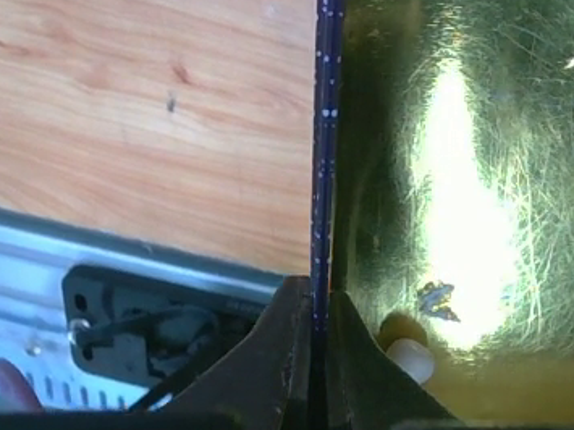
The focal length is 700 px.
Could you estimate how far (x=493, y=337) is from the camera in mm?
159

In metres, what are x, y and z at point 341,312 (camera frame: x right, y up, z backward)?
(0.010, -0.017, -0.122)

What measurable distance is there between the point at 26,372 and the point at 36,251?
0.090m

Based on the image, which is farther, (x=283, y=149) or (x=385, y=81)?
(x=283, y=149)

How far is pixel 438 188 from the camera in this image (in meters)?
0.148

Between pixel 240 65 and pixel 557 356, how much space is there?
15.8 cm

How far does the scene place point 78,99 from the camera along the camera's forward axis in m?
0.290

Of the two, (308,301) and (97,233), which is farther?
(97,233)

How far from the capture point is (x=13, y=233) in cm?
34.3

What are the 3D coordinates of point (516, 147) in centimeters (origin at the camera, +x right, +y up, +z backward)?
(4.8, 1.4, -14.4)

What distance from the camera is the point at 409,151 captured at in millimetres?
146

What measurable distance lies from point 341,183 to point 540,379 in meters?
0.067

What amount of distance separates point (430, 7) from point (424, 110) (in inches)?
0.81

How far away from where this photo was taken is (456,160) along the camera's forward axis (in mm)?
146

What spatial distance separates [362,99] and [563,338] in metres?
0.073

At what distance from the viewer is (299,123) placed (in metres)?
0.269

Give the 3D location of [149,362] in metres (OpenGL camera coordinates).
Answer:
(-0.070, -0.075, -0.359)

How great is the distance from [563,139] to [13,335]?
1.072ft

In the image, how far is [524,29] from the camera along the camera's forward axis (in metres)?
0.137

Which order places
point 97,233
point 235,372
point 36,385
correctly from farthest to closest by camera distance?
point 36,385 > point 97,233 > point 235,372

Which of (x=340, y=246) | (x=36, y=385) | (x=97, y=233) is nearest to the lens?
(x=340, y=246)

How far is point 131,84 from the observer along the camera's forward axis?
280 millimetres

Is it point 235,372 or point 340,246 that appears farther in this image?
point 340,246
